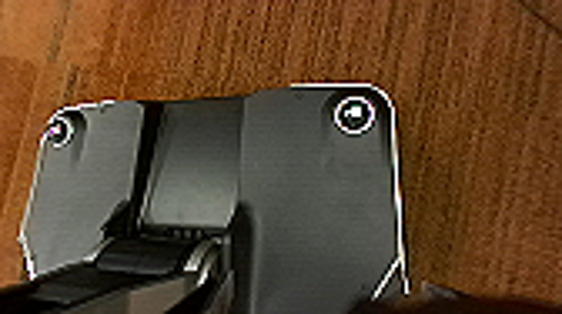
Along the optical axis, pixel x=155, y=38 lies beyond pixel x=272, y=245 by 449 mm.
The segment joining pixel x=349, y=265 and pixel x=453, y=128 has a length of 479 mm.
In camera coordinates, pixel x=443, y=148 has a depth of 695 mm.
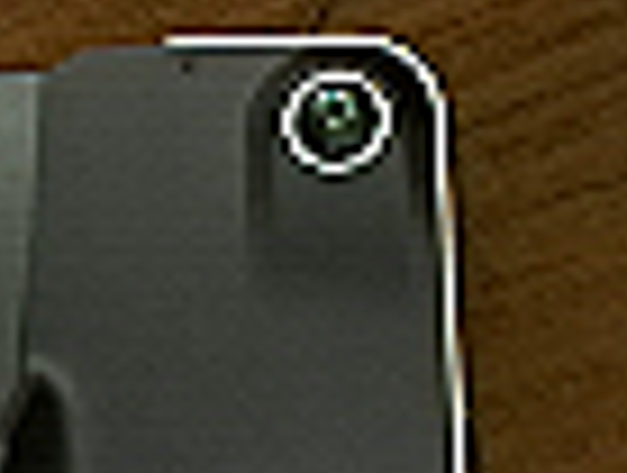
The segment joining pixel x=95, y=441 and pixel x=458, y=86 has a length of 427 mm.
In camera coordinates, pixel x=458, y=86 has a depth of 690 mm.
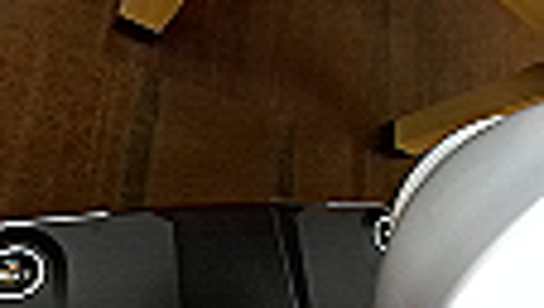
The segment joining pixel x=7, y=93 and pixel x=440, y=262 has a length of 847 mm.
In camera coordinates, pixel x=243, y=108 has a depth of 992 mm.
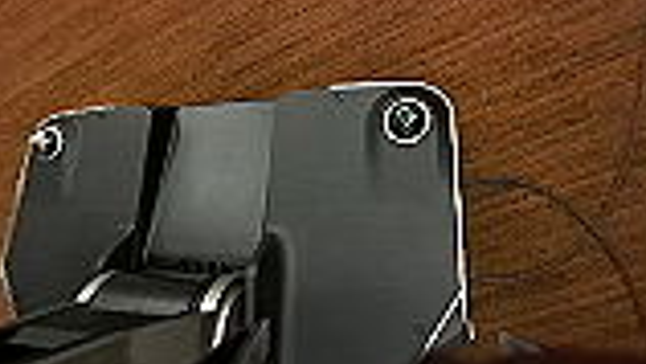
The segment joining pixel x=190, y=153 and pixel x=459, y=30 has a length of 513 mm.
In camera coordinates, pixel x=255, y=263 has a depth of 410 mm.
